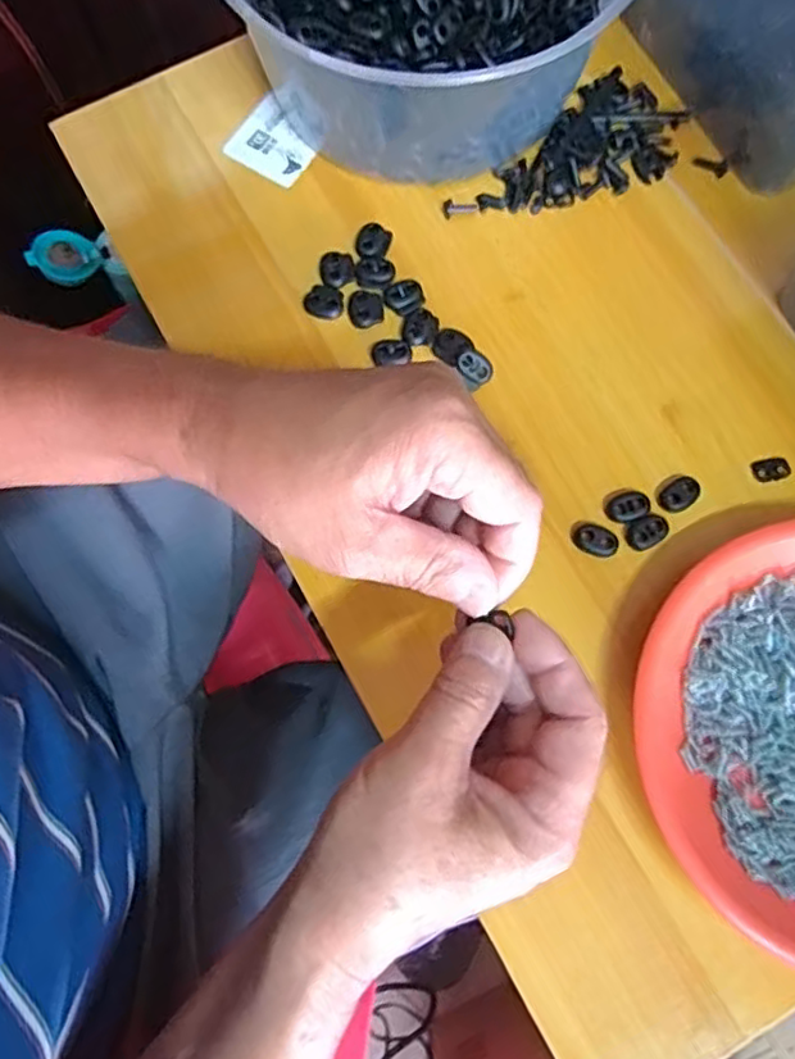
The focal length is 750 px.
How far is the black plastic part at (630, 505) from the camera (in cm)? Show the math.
Edge pixels: (603, 507), (651, 507)
True span: about 2.4 cm
Span in pixels = 651 - 603 = 48 px
Distance from the camera = focal length * true span / span in pixels = 750 * 2.4 / 48 = 37.5 cm
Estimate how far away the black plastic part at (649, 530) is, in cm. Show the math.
Edge pixels: (626, 543), (667, 522)
True span: about 2.3 cm
Span in pixels = sqrt((667 - 626)^2 + (543 - 522)^2) = 46 px
Distance from the camera = focal length * true span / span in pixels = 750 * 2.3 / 46 = 37.5 cm
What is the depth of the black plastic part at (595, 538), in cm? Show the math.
Edge pixels: (571, 530), (618, 549)
True span: about 2.6 cm
Span in pixels = sqrt((618 - 571)^2 + (549 - 530)^2) = 51 px
Distance from the camera = focal length * true span / span in pixels = 750 * 2.6 / 51 = 38.2 cm
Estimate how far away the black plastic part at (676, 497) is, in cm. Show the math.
Edge pixels: (656, 494), (700, 494)
True span: about 2.3 cm
Span in pixels = 700 - 656 = 44 px
Distance from the camera = focal length * true span / span in pixels = 750 * 2.3 / 44 = 39.2 cm
